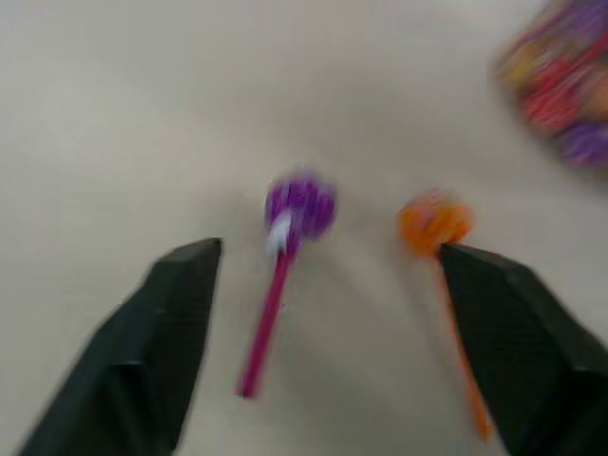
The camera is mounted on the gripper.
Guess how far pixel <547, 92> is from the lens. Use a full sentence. Measured from the camera, pixel <547, 92> is 20 cm away.
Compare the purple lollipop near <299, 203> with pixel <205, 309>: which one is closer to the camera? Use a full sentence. Comparing how far the purple lollipop near <299, 203> and pixel <205, 309> are from the camera, the nearer is pixel <205, 309>.
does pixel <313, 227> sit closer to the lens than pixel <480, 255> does Nope.
